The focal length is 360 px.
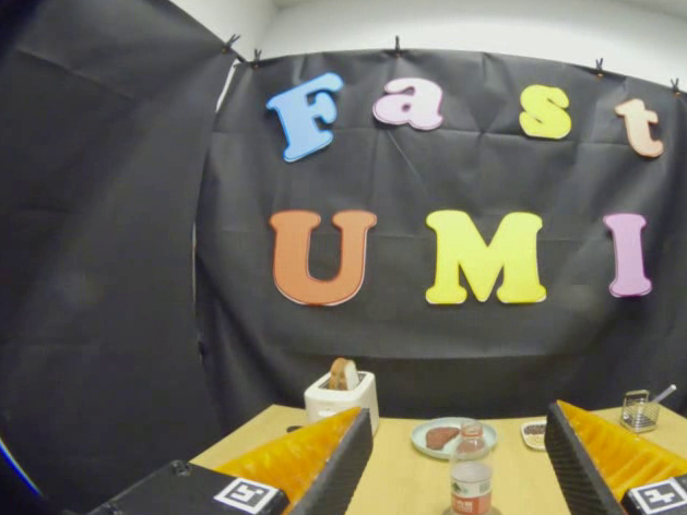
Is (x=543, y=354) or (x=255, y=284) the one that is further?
(x=255, y=284)

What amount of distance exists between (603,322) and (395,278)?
25.09 inches

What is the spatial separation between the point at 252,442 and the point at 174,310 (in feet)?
1.592

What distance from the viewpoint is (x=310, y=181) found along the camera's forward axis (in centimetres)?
111.7

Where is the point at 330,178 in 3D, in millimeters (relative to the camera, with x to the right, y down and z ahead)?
(-51, -281, 1106)

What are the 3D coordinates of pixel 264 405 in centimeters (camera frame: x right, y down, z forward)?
(-27.7, 50.9, 101.8)

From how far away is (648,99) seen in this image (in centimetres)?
93.3

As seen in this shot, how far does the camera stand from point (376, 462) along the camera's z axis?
63.7cm

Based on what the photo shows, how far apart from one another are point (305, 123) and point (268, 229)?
436 millimetres

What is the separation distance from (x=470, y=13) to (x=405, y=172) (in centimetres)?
104.9

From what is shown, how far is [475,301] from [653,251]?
2.118ft

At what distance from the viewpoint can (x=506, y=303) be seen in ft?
2.966

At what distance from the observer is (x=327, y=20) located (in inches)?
52.40

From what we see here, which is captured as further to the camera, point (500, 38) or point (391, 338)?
point (500, 38)

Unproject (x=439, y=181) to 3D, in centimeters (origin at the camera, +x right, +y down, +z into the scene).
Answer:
(27.9, -26.6, 103.2)

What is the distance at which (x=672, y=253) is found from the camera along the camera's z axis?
81.8cm

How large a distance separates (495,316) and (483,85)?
36.54 inches

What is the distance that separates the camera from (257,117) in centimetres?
120.5

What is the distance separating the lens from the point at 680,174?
0.846m

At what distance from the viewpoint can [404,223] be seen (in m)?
1.022

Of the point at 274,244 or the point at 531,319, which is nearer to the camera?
the point at 531,319
